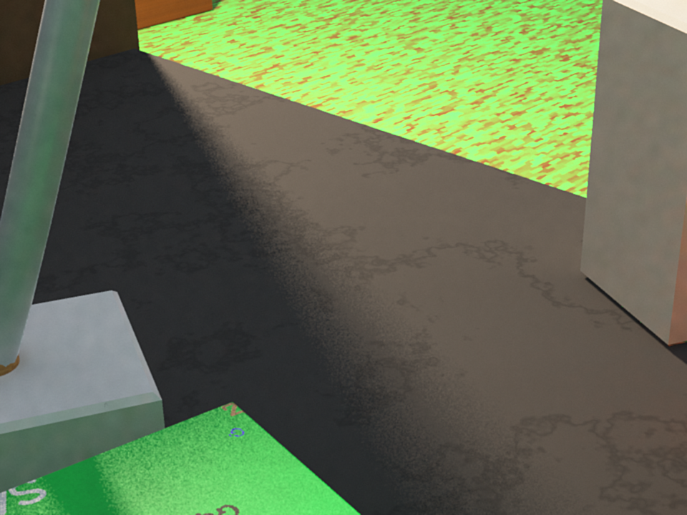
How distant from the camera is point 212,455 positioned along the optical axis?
0.933 feet

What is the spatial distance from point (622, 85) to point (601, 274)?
0.07 m

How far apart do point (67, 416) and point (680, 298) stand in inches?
7.85

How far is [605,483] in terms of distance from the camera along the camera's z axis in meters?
0.34

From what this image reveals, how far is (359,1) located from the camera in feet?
10.13

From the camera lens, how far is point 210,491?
0.27 m

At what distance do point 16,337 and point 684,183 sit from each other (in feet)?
0.68

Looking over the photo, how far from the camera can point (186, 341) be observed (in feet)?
1.34

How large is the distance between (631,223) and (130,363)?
17.6 centimetres

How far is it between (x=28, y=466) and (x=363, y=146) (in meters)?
0.28

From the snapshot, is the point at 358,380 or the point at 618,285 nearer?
the point at 358,380

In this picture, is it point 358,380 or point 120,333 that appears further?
point 358,380

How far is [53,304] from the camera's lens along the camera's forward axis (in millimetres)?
377

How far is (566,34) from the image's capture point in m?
2.79

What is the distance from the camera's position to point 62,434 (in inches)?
12.81

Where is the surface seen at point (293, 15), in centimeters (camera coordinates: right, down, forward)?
(-12.4, -60.5, 297.8)

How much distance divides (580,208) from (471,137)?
173.4 centimetres

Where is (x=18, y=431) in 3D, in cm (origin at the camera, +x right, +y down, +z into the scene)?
(-8.7, 4.7, 32.0)

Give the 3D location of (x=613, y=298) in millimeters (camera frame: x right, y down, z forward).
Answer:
(97, 15, 426)

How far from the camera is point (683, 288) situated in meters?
0.39

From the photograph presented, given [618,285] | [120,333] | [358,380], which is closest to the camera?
[120,333]

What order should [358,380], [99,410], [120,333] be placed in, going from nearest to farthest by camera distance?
[99,410] < [120,333] < [358,380]

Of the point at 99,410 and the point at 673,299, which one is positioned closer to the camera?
the point at 99,410
